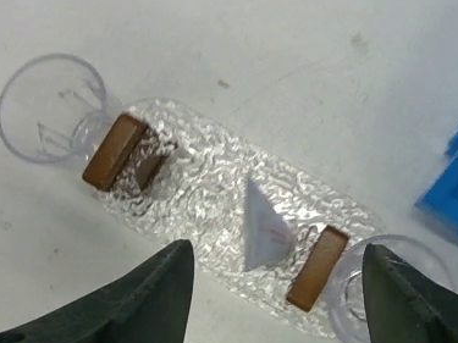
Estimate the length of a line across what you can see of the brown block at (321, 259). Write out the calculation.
Actual size ≈ 5.7 cm
Edges: (297, 305), (338, 230)
Apparent size = √((338 − 297)² + (305 − 230)²) = 85 px
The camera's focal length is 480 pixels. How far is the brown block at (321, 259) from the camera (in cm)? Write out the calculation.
Depth = focal length × actual size ÷ apparent size = 480 × 5.7 ÷ 85 = 32.2 cm
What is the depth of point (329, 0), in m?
0.45
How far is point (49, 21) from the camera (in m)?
0.46
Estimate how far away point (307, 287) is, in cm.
32.1
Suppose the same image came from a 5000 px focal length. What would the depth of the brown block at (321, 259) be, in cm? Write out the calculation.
Depth = focal length × actual size ÷ apparent size = 5000 × 5.7 ÷ 85 = 335.3 cm
